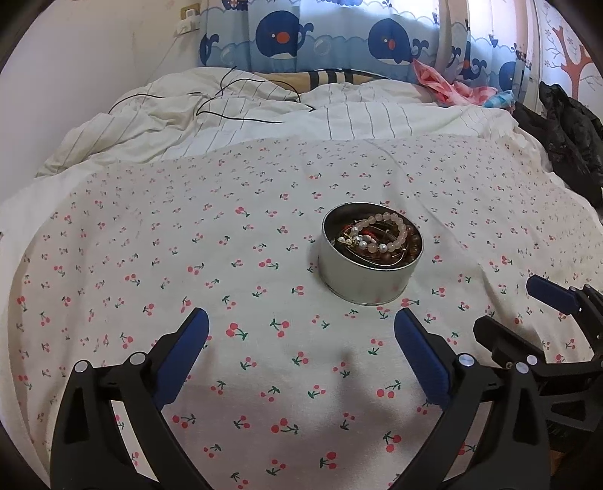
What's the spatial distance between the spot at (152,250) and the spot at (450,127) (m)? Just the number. 0.749
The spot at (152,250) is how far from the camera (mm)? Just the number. 233
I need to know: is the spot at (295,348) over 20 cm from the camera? no
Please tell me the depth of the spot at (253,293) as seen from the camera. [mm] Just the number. 202
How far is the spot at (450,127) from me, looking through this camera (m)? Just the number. 0.501
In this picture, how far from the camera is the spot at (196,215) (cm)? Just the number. 27.9
